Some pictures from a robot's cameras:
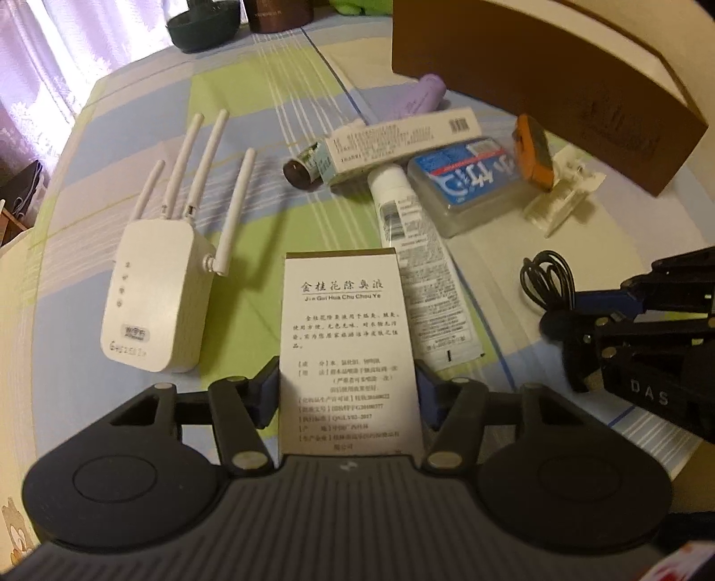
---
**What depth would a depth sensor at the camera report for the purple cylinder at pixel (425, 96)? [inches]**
10.2

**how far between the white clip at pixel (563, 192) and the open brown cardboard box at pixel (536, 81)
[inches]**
5.2

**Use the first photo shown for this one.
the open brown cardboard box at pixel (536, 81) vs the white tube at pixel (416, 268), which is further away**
open brown cardboard box

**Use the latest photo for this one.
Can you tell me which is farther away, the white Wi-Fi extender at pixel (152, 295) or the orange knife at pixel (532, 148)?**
orange knife

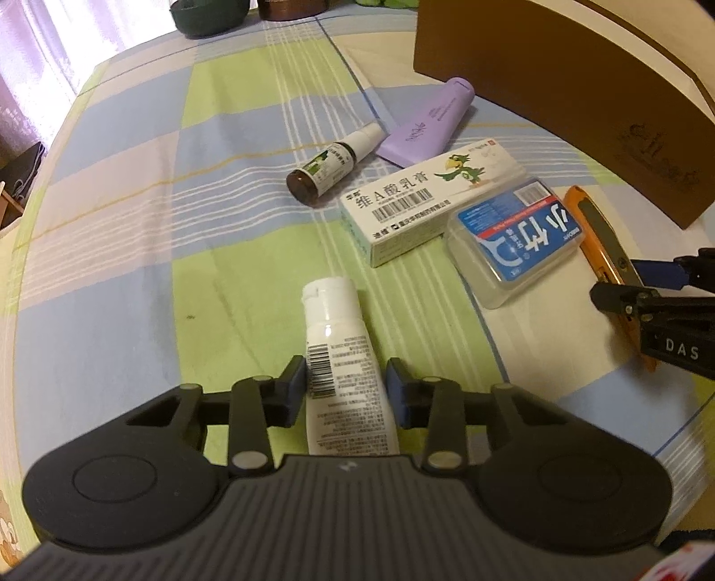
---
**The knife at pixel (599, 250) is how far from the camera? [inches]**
7.0

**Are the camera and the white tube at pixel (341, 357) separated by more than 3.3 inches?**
yes

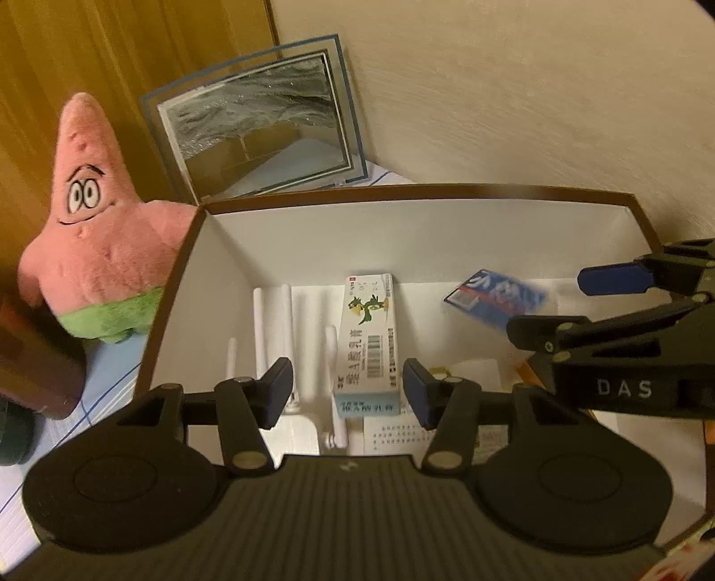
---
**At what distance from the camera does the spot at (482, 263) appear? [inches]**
10.5

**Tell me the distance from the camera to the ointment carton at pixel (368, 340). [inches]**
8.4

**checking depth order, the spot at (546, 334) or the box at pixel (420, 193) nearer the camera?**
spot at (546, 334)

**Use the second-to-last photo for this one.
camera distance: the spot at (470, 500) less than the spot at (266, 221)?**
yes

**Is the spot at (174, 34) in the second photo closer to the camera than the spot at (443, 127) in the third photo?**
no

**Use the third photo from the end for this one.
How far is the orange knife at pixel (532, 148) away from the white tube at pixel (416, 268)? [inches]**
4.9

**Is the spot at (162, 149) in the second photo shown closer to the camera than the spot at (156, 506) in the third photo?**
no

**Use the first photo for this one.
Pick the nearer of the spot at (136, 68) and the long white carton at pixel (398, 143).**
long white carton at pixel (398, 143)

